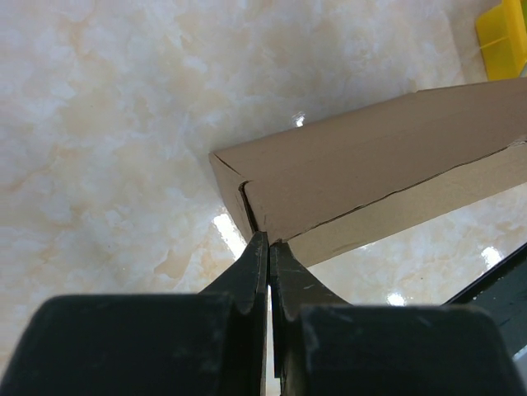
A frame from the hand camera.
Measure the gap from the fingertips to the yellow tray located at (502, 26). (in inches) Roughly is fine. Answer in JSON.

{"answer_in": 16}

